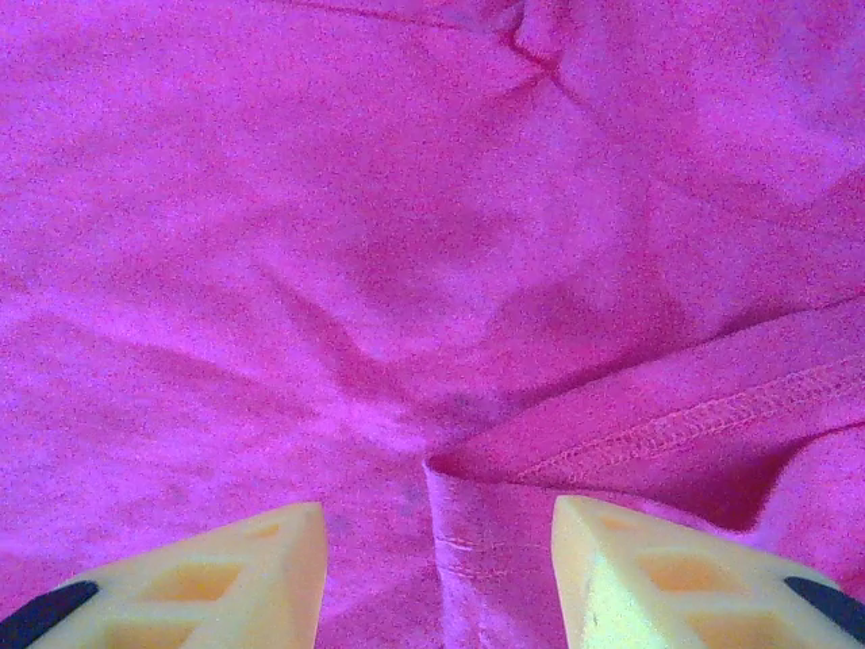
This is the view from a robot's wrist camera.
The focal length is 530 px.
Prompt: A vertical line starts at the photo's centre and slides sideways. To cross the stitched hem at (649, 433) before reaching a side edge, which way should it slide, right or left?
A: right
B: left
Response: A: right

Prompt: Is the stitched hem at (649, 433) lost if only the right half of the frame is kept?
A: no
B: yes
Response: A: no

